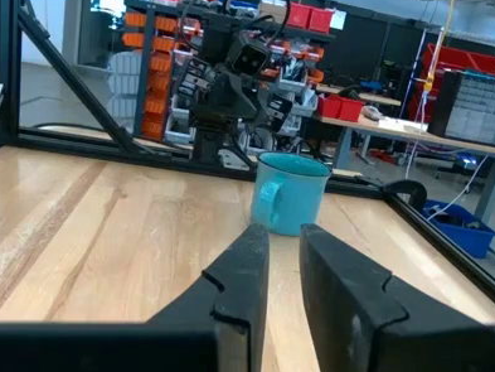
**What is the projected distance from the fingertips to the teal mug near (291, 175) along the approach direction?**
40.7 cm.

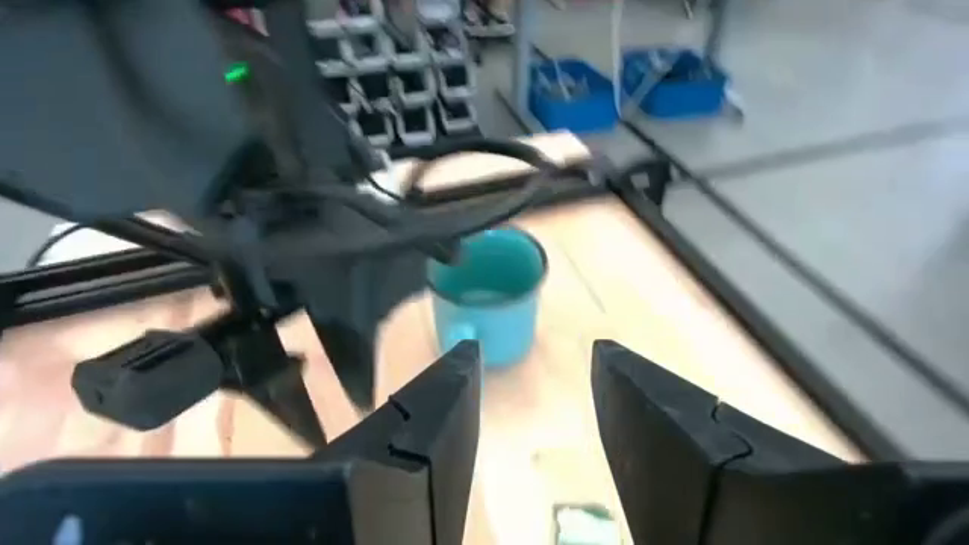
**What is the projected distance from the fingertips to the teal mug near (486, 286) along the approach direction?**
35.5 cm.

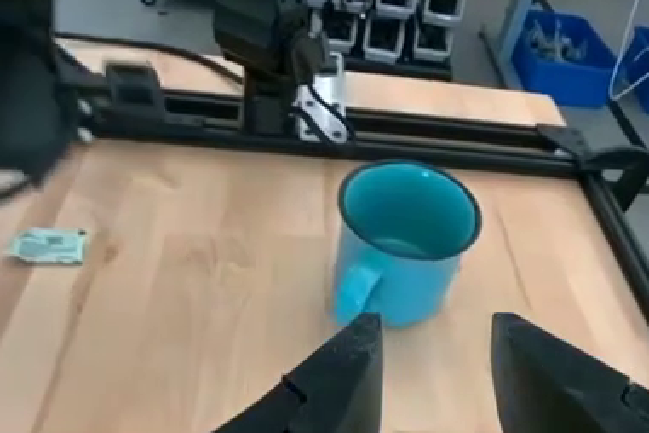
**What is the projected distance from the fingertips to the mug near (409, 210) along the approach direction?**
35.3 cm.

